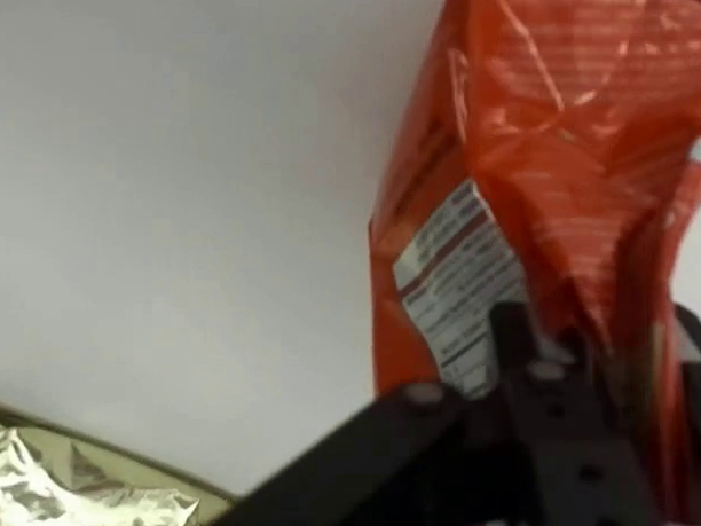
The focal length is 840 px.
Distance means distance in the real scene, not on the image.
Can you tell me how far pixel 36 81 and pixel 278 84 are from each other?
7.0 centimetres

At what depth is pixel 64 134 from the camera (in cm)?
25.9

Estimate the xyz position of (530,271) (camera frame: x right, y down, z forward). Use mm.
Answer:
(32, 1, 147)

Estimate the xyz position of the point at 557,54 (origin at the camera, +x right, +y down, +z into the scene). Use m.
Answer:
(0.037, -0.038, 0.148)

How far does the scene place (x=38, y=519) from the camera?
0.408 metres

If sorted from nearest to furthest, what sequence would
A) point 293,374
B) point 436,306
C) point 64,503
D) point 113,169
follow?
point 436,306 → point 113,169 → point 293,374 → point 64,503

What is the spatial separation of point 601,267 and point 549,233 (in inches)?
0.43

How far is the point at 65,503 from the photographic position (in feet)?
1.357

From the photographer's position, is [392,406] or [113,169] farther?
[113,169]

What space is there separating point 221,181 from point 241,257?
0.122 ft

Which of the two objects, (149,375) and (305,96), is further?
(149,375)

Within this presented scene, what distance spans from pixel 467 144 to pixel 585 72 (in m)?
0.025

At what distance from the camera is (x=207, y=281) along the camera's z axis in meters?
0.306

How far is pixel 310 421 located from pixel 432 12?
22.2cm

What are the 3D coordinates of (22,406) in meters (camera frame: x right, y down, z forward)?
(-0.153, 0.067, 0.413)

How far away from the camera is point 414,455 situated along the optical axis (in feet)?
0.357

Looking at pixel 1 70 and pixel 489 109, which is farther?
pixel 1 70

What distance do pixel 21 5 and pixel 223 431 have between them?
0.228 metres

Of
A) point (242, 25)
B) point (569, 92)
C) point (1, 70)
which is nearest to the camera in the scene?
point (569, 92)

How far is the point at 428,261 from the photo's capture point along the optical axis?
16.7 cm

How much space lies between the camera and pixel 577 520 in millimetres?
89

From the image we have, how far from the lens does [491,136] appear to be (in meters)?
0.150

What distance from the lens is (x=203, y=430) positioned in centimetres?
40.2
